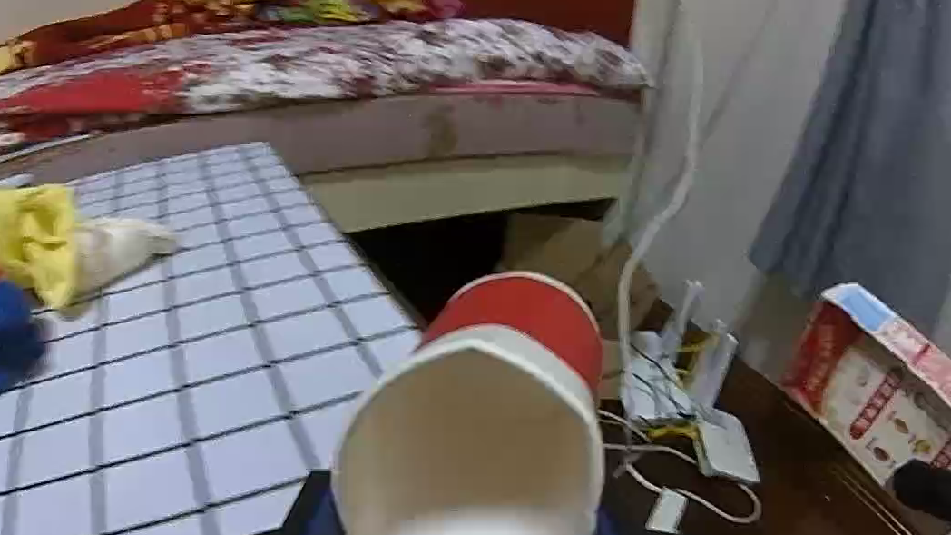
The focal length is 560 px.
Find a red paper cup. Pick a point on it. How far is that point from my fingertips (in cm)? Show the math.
Where the fingertips would meet: at (455, 485), depth ≈ 13.1 cm
Red paper cup: at (474, 473), depth ≈ 11.6 cm
Ahead = object depth − fingertip depth = 11.6 − 13.1 = -1.5 cm
Right of the fingertips ≈ 0.4 cm
Down from the fingertips ≈ -0.7 cm
Distance = √(ahead² + right² + down²) = √((-1.5)² + 0.4² + (-0.7)²) = 1.7 cm
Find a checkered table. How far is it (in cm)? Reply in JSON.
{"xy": [65, 446], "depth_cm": 20.5}
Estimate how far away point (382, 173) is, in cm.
77.1
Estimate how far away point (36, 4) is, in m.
1.255
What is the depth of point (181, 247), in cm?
36.4
